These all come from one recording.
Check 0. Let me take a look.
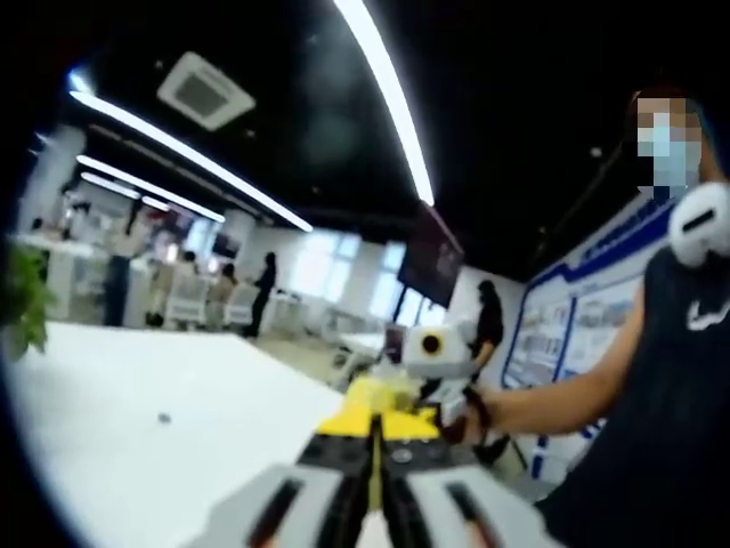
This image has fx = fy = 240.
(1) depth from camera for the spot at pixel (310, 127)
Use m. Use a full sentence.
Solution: In camera coordinates, the spot at pixel (310, 127) has a depth of 2.24 metres.
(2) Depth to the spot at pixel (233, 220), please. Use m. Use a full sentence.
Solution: Seen from the camera, the spot at pixel (233, 220) lies at a depth of 5.04 metres.
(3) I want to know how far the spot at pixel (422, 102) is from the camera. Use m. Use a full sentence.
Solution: Measured from the camera, the spot at pixel (422, 102) is 1.55 metres away.
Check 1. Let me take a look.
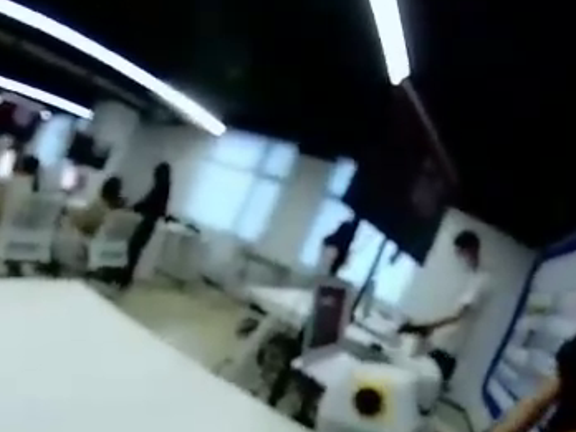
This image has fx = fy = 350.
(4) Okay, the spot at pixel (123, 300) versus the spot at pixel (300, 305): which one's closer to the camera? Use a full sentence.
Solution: The nearer to the camera, of the spot at pixel (123, 300) and the spot at pixel (300, 305), is the spot at pixel (300, 305).
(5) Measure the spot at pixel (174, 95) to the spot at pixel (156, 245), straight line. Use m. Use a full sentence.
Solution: The distance separating the spot at pixel (174, 95) and the spot at pixel (156, 245) is roughly 2.03 metres.
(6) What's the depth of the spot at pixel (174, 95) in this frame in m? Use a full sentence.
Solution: The distance from the camera to the spot at pixel (174, 95) is 4.32 metres.
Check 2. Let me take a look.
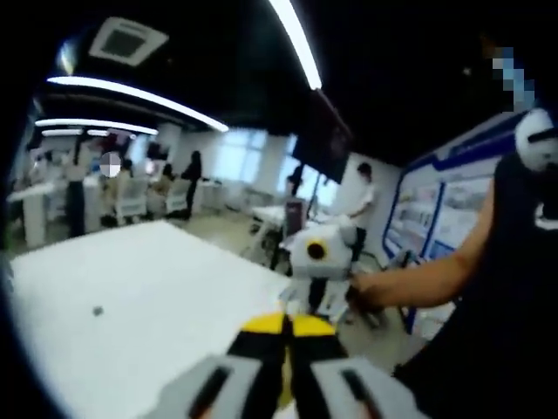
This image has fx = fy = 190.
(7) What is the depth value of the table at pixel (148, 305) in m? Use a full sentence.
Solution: The table at pixel (148, 305) appears at a camera distance of 0.38 metres.
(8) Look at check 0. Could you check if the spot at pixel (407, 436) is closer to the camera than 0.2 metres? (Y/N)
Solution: Y
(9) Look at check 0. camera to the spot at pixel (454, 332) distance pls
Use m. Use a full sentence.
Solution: From the lens, the spot at pixel (454, 332) is about 0.25 metres away.
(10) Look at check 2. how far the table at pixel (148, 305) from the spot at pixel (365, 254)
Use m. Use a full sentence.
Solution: Going straight from the table at pixel (148, 305) to the spot at pixel (365, 254) covers 4.20 metres.
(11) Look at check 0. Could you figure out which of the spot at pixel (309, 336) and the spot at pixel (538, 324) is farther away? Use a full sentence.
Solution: Comparing the spot at pixel (309, 336) with the spot at pixel (538, 324), the object at greater depth is the spot at pixel (309, 336).
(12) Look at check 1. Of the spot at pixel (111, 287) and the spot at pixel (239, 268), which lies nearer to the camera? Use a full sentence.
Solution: Between the spot at pixel (239, 268) and the spot at pixel (111, 287), the nearer to the camera turns out to be the spot at pixel (111, 287).
